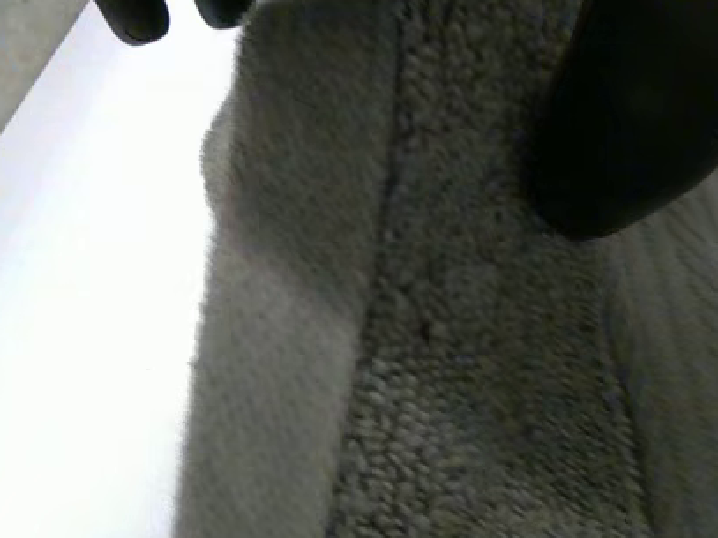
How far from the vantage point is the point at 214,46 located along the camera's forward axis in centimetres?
37.3

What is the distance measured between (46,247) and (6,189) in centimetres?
12.2

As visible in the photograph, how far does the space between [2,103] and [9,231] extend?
0.563 ft

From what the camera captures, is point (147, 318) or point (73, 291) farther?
point (73, 291)

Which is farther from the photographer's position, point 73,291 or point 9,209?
point 9,209

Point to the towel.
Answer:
[482, 408]

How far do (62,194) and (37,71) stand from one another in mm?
211

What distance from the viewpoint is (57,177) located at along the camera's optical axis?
0.437 meters

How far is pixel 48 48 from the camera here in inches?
22.61

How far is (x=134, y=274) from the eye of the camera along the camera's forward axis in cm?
31.6

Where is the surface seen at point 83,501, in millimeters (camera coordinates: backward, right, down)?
(-267, -99, 84)

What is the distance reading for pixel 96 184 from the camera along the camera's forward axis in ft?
1.285

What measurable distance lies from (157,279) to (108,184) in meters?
0.105

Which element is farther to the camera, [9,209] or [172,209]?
[9,209]

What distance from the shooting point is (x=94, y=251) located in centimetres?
35.5

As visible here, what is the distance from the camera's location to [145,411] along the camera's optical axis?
0.868 feet

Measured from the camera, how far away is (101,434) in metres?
0.278

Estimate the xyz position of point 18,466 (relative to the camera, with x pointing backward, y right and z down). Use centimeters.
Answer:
(-30.9, -14.1, 8.2)
